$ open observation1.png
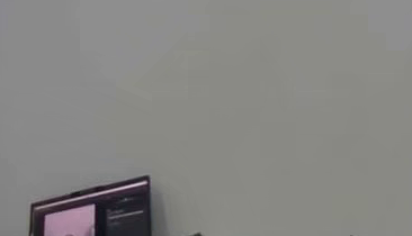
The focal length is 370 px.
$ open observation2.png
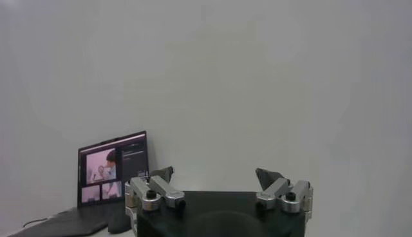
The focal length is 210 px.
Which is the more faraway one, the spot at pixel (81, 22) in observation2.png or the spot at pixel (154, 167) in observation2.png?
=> the spot at pixel (81, 22) in observation2.png
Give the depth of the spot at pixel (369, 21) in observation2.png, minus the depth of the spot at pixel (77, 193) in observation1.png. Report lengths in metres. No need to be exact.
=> -0.35 m
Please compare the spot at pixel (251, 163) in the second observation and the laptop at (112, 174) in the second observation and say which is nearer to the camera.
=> the spot at pixel (251, 163) in the second observation
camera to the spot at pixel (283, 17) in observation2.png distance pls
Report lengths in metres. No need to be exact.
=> 0.72 m
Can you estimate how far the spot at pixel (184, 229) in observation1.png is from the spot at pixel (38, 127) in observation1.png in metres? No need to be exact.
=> 0.55 m
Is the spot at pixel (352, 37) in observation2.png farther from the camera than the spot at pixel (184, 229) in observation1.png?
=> no
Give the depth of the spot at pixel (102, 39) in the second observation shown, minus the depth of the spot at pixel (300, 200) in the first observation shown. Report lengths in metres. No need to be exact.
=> 0.31 m
